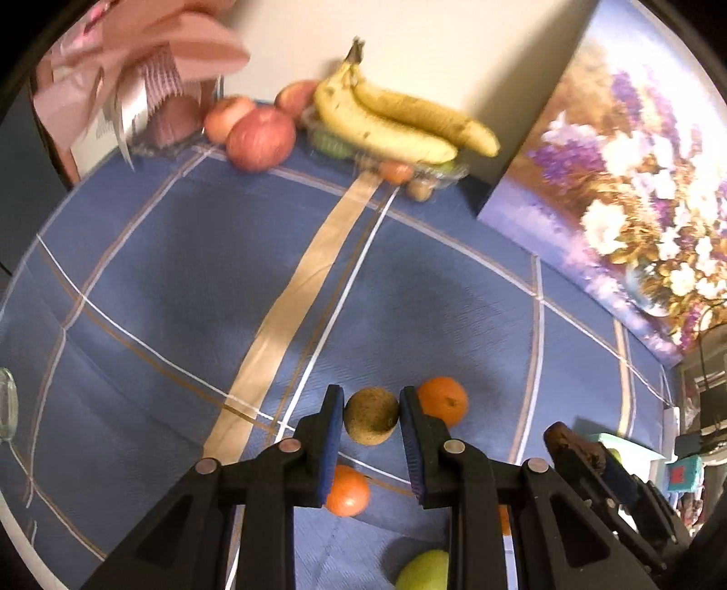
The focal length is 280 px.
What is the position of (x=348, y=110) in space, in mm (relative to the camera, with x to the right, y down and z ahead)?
(-20, -217, 232)

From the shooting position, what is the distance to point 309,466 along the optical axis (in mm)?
73

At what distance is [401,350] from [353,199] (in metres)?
0.162

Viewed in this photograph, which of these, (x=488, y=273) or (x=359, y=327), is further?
(x=488, y=273)

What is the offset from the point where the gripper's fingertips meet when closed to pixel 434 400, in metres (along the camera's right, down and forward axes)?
(0.046, 0.021, 0.051)

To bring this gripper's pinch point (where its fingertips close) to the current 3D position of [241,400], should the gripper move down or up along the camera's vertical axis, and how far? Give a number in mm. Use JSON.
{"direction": "down", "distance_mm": 23}

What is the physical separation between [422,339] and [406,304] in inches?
1.28

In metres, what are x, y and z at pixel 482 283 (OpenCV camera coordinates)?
(0.116, -0.034, 0.263)

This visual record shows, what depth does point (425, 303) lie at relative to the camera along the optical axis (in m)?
0.238

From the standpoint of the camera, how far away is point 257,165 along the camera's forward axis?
24.4 cm

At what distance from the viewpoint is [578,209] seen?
0.243m

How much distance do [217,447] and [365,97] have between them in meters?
0.359

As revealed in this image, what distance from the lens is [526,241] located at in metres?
0.302

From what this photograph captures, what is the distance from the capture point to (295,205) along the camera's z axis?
9.89 inches

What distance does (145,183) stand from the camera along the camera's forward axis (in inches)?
8.83

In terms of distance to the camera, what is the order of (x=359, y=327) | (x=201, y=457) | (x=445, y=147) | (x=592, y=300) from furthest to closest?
1. (x=592, y=300)
2. (x=445, y=147)
3. (x=359, y=327)
4. (x=201, y=457)

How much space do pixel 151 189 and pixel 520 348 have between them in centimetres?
43.5

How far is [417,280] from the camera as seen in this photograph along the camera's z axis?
24.6 centimetres

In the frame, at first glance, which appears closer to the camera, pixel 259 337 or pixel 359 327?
pixel 259 337

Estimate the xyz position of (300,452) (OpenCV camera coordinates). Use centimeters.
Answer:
(-2.0, 4.0, 7.5)

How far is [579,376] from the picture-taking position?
25.1 centimetres

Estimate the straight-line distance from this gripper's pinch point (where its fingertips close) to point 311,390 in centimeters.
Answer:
7.3

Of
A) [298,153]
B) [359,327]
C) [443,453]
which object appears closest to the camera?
[443,453]

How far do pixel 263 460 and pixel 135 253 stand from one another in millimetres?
249

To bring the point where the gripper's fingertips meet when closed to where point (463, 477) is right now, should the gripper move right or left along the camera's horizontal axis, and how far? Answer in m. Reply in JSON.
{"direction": "right", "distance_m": 0.026}

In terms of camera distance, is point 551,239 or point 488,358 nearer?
point 488,358

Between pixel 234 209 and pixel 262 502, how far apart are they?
0.840 ft
